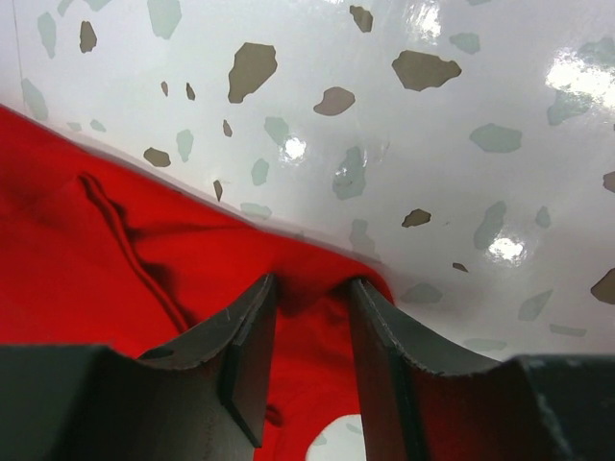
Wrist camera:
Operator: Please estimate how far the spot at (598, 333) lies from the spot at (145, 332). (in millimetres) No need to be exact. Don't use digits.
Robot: Two hundred one millimetres.
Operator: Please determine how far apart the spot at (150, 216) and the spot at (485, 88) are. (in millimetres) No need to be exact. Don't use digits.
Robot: One hundred forty millimetres.
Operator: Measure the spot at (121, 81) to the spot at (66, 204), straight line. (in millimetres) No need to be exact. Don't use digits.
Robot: Sixty-seven millimetres.
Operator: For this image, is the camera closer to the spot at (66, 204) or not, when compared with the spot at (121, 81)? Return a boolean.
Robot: False
